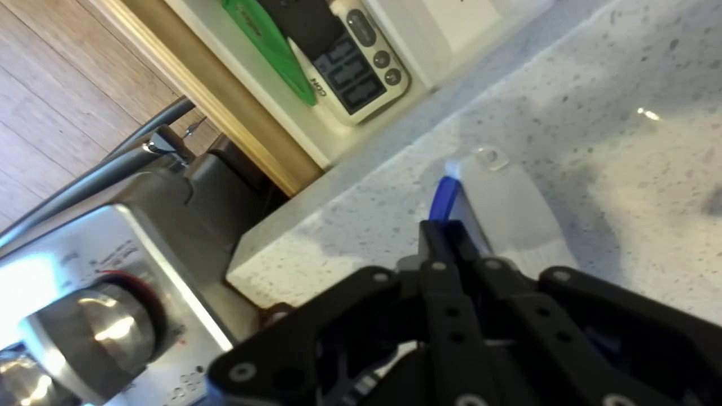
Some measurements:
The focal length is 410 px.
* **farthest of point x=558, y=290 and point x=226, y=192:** Point x=226, y=192
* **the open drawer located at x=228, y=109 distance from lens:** 25 centimetres
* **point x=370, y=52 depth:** 30 centimetres
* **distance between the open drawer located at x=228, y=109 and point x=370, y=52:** 11 centimetres
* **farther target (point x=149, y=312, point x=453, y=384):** Point x=149, y=312
